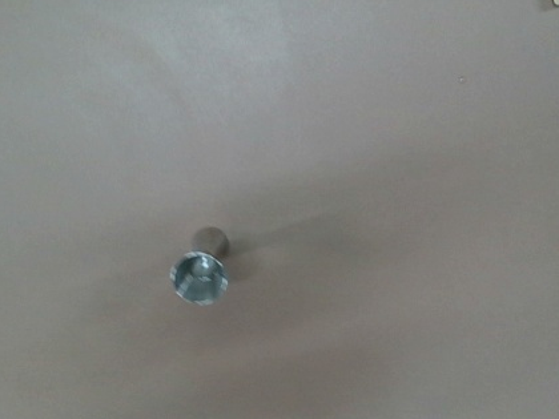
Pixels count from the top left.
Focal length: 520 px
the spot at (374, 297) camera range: 59.7 cm
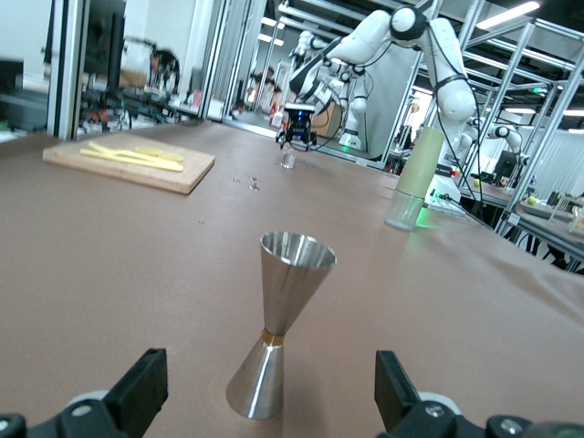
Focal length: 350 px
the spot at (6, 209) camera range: 39.4 cm
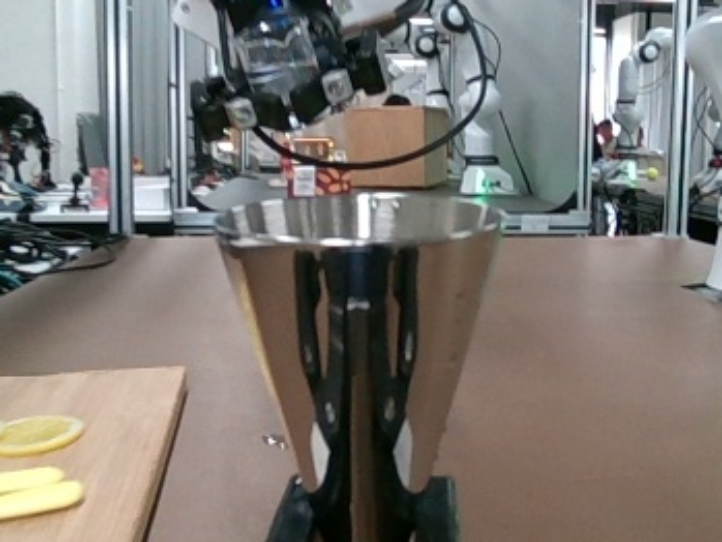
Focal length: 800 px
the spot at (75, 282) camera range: 118.0 cm
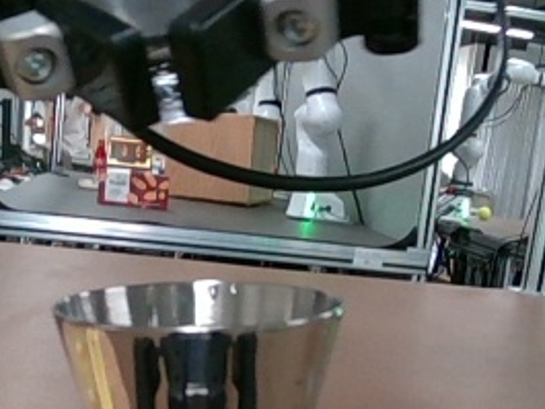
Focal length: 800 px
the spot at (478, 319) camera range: 119.1 cm
